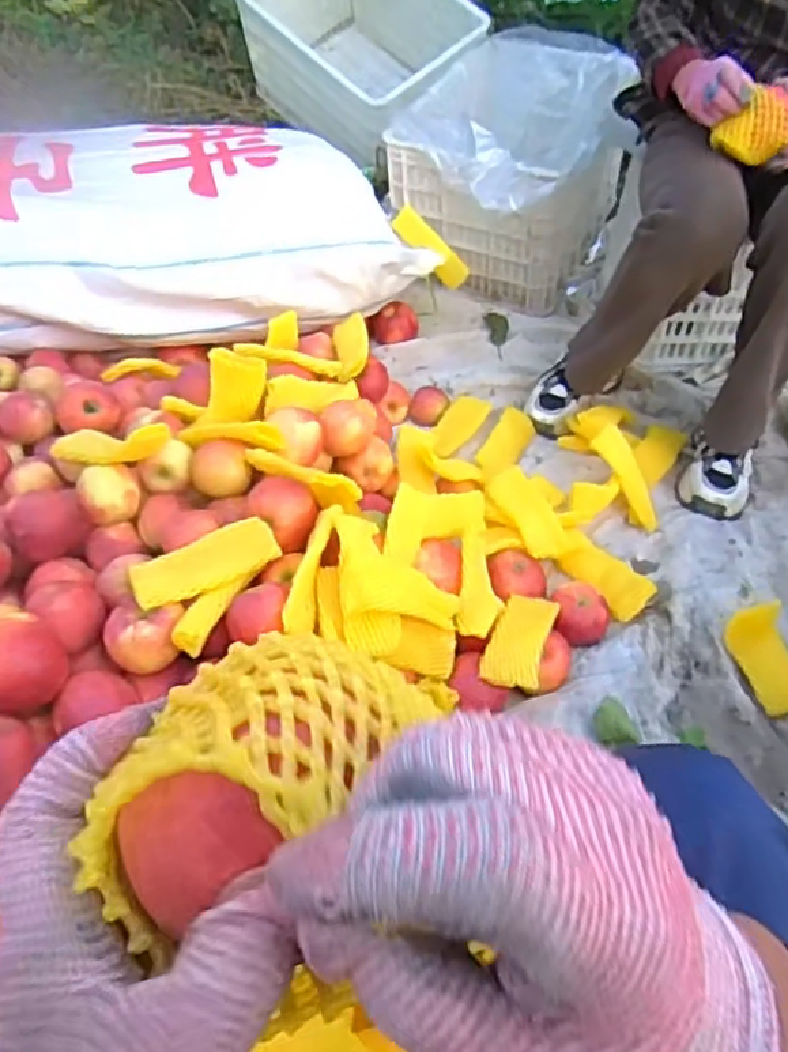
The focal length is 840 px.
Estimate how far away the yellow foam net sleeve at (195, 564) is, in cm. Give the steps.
Edge pixels: (133, 595), (275, 539)
Actual size ~ 17.0 cm
Apparent size = sqrt((275 - 133)**2 + (595 - 539)**2) = 153 px
Distance = focal length * actual size / apparent size = 840 * 17.0 / 153 = 93.3 cm
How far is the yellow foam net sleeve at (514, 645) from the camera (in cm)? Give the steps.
Edge pixels: (529, 598), (506, 688)
Actual size ~ 11.5 cm
Apparent size = sqrt((529 - 506)**2 + (688 - 598)**2) = 93 px
Distance = focal length * actual size / apparent size = 840 * 11.5 / 93 = 103.9 cm
